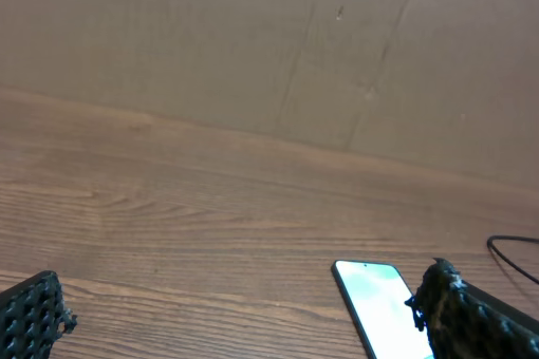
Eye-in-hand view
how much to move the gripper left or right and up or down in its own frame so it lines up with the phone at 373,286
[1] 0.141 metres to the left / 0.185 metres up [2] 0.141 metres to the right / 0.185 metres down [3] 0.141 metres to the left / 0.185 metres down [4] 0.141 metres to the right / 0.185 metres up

[2] 0.141 metres to the right / 0.185 metres down

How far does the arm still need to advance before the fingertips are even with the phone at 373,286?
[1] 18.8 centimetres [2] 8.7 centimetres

[1] 18.8 centimetres

